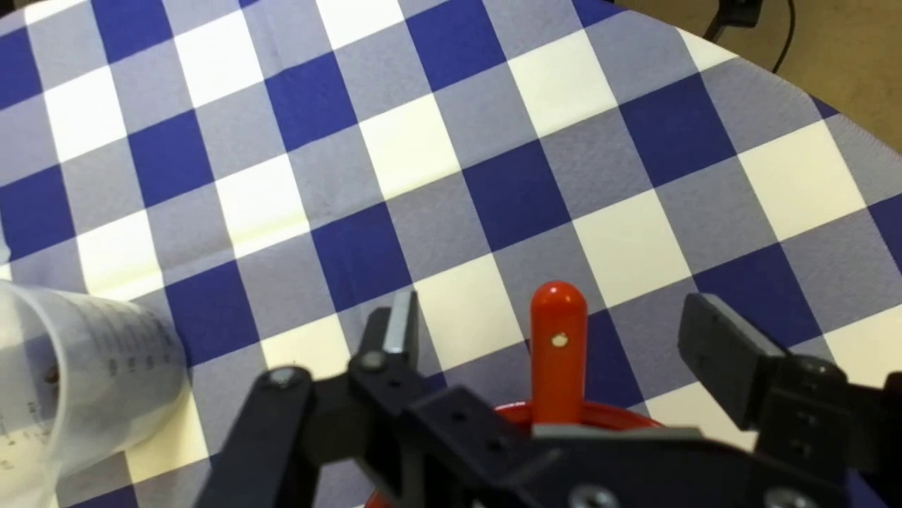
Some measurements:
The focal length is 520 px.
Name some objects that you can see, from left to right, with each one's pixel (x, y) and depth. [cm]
1. clear plastic measuring cup: [84, 379]; 18.4 cm
2. red handle utensil: [559, 317]; 16.2 cm
3. red bowl: [599, 415]; 18.3 cm

